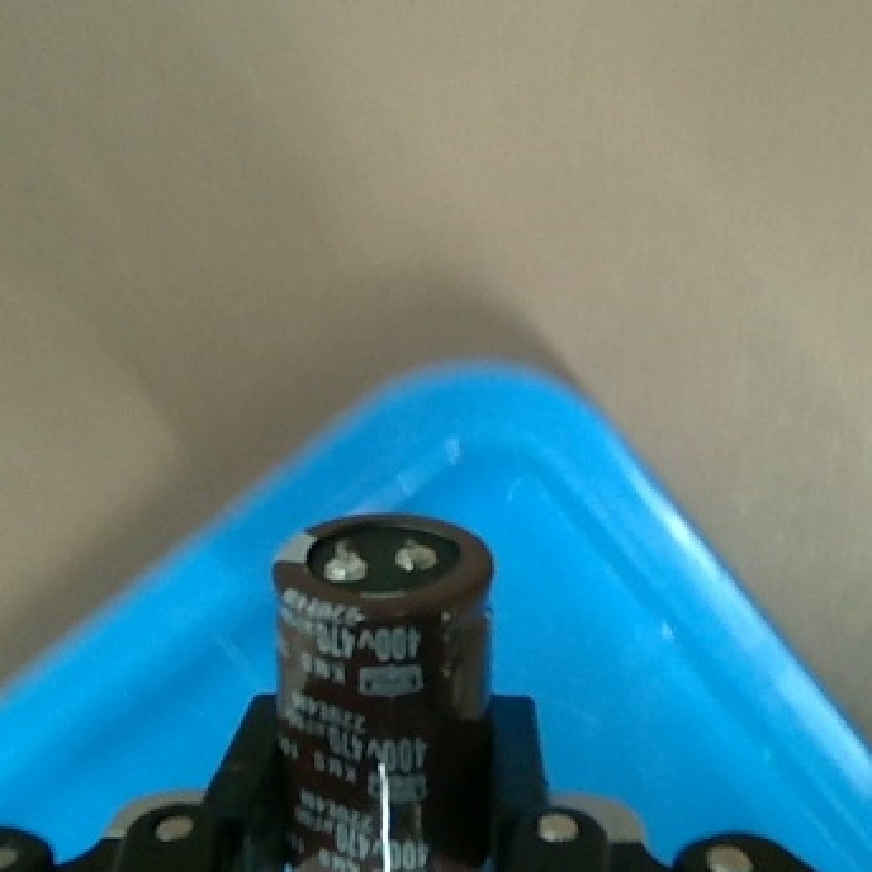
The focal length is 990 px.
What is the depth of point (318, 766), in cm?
13.2
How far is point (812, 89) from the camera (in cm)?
21.1
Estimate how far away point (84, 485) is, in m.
0.247
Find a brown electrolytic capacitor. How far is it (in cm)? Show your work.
Pixel: (373, 746)
Endpoints: (282, 749), (487, 749)
Size in pixels = 487 − 282 = 205 px
Real size ≈ 2.8 cm
Depth = focal length × real size ÷ size in pixels = 990 × 2.8 ÷ 205 = 13.5 cm
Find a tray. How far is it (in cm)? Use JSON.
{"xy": [695, 660], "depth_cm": 23.5}
